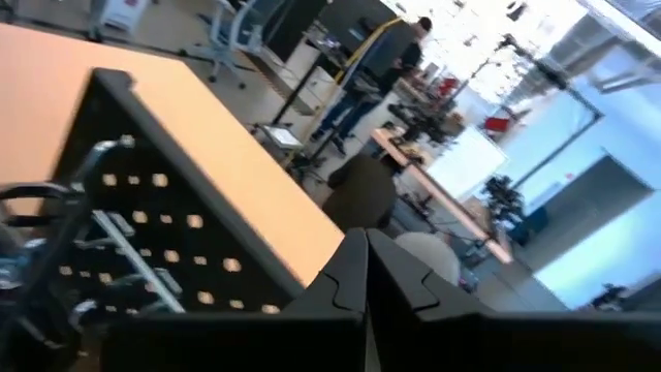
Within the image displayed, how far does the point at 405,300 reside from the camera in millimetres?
63

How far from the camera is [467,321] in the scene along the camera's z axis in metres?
0.04

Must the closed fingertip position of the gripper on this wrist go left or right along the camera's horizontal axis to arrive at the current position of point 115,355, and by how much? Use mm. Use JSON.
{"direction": "left", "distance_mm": 35}

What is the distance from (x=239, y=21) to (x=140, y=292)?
3.47 metres

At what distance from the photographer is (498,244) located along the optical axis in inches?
81.59

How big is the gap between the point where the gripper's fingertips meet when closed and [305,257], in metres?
0.80

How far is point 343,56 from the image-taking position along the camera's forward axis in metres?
2.63

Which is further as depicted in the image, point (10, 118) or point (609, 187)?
point (609, 187)

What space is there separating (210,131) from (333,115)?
6.846ft

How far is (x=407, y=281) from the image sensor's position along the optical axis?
0.07 metres

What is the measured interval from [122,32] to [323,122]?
1754mm

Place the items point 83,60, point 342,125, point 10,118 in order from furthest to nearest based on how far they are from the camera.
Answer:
point 342,125, point 83,60, point 10,118

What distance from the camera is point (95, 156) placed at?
15.3cm

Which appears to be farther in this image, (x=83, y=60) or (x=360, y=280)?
(x=83, y=60)

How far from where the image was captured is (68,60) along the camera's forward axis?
843 millimetres

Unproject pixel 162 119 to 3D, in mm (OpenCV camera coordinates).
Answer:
(-473, -192, 917)

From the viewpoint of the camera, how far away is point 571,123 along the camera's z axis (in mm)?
3432

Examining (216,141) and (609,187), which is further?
(609,187)

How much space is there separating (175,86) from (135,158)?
1.09 metres

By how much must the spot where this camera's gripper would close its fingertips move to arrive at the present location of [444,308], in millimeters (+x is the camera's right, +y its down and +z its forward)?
(9, 3, -51)

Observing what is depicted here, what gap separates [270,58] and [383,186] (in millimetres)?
2814

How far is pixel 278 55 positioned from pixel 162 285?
170.92 inches

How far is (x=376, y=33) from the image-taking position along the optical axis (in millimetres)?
2458

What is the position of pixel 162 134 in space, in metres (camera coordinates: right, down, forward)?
(-0.079, -0.025, 0.153)

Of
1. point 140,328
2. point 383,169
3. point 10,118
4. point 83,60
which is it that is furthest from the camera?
point 383,169

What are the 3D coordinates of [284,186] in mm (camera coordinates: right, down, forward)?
(-160, -7, 1080)

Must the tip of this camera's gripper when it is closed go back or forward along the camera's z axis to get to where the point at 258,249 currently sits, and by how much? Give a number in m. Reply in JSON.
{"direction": "forward", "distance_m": 0.030}
